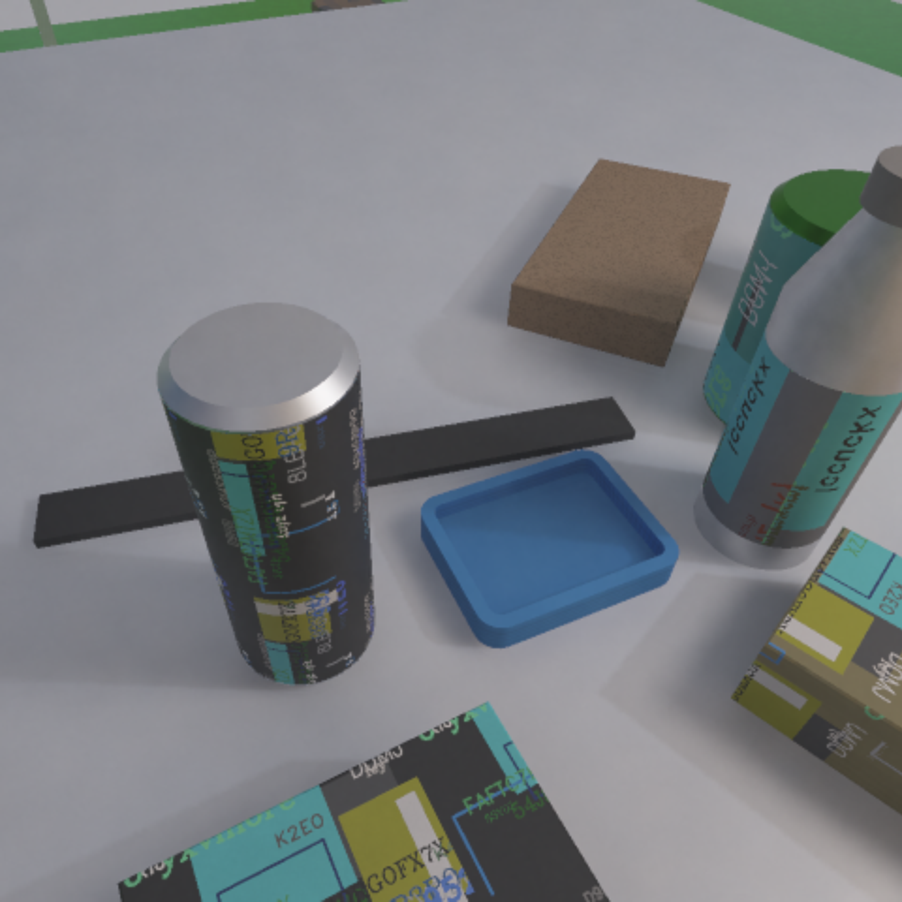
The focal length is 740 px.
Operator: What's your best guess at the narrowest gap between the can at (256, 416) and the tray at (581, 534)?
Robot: 3cm
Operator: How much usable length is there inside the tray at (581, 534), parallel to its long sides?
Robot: 8cm
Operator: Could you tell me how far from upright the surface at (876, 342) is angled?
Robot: 21°
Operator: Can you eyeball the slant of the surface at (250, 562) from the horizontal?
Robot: 90°
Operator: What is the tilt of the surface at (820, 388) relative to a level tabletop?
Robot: 89°
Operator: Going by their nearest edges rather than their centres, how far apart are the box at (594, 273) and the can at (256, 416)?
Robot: 20cm
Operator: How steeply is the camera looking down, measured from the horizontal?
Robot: 45°
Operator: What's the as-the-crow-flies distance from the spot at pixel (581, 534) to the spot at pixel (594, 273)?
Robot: 17cm
